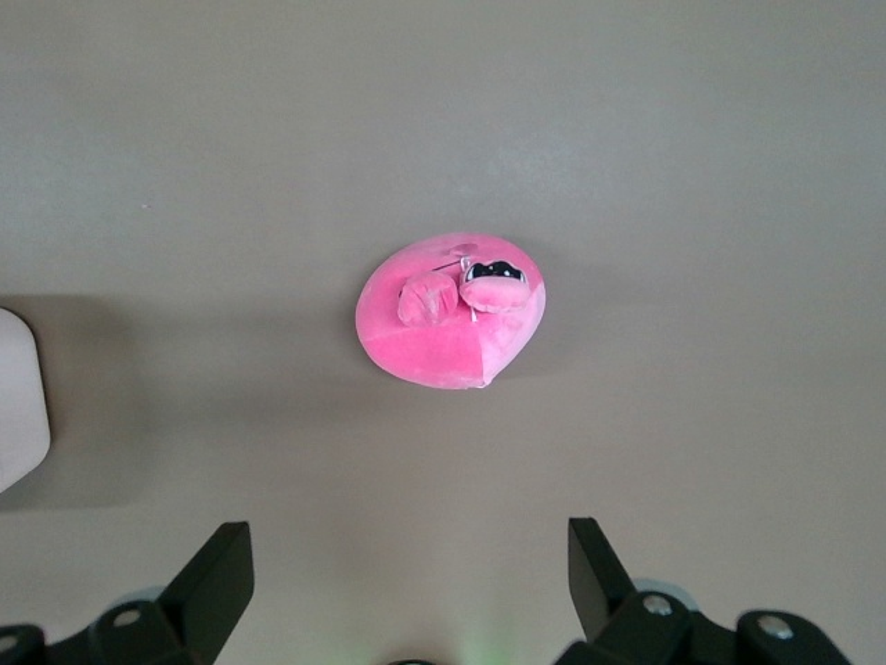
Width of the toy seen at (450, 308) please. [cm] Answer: Roughly 15.6 cm.
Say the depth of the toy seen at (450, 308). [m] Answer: Roughly 0.450 m.
